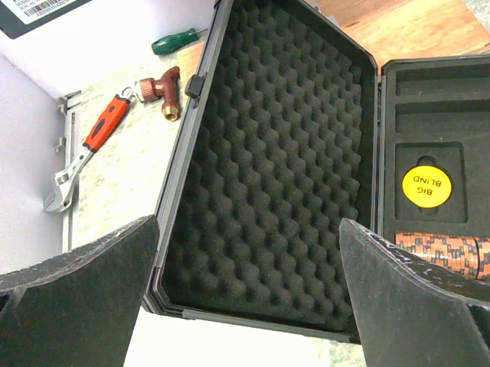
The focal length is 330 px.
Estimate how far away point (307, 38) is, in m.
0.375
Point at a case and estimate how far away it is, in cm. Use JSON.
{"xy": [308, 131], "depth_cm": 33.8}
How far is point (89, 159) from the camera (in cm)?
56.3
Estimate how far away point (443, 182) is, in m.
0.350
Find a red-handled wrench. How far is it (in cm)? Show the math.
Position in the image: (57, 202)
Edge pixels: (49, 211), (123, 89)
Size in the image = √((123 − 49)² + (211 − 89)²) = 143 px
True size ≈ 24.1 cm
Distance from the camera = focal length × true size / size in the image = 330 × 24.1 / 143 = 55.6 cm
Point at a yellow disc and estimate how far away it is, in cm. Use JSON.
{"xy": [427, 183], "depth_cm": 35.5}
